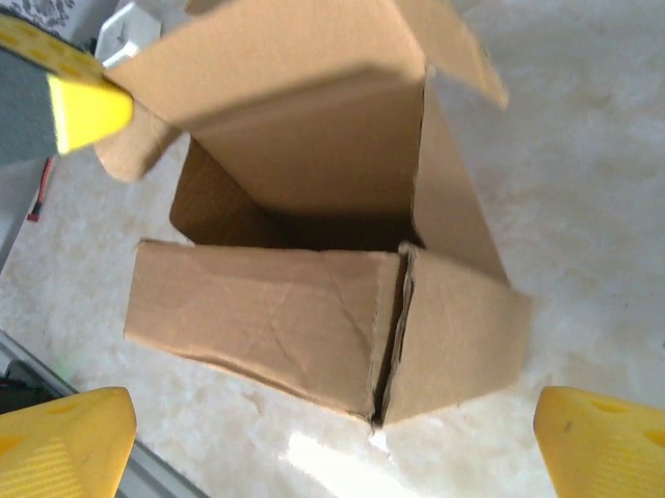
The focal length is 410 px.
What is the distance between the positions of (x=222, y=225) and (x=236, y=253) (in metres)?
0.091

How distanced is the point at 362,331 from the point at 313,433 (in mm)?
216

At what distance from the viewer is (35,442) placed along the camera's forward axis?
0.066m

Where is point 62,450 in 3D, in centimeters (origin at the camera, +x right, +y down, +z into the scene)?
(-4.7, 3.4, 7.0)

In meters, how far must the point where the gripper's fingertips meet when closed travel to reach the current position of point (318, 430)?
0.225

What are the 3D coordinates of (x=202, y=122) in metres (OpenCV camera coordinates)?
(-0.065, -0.065, 0.202)

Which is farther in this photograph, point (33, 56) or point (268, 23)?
point (33, 56)

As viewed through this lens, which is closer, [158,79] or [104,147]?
[158,79]

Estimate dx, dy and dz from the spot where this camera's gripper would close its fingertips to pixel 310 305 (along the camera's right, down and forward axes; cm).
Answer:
(-0.8, -1.9, 3.5)

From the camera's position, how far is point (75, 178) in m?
0.579

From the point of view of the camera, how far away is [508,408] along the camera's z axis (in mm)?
242

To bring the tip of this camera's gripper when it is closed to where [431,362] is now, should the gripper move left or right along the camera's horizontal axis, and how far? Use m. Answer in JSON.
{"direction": "right", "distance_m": 0.031}

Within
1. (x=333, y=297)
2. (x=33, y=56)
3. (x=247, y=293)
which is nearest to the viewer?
(x=333, y=297)

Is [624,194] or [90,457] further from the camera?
[624,194]

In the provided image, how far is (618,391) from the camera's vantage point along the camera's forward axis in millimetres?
219

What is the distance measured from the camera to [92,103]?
0.180 m

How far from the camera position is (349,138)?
175mm

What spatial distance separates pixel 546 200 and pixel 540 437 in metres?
0.209

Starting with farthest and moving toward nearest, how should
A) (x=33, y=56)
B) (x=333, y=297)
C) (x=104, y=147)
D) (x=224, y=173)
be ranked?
1. (x=224, y=173)
2. (x=104, y=147)
3. (x=33, y=56)
4. (x=333, y=297)

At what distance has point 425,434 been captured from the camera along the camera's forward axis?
0.857ft

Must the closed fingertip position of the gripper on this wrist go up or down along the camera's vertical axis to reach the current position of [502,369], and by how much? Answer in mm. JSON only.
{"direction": "down", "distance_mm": 24}

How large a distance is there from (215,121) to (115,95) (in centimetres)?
4.6

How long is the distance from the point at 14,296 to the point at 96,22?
0.480 meters

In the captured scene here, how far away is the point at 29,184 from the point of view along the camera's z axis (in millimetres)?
669

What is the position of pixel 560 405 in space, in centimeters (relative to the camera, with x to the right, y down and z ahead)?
(4.7, 3.2, 8.4)

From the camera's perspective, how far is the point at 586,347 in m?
0.232

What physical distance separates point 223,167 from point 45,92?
89 millimetres
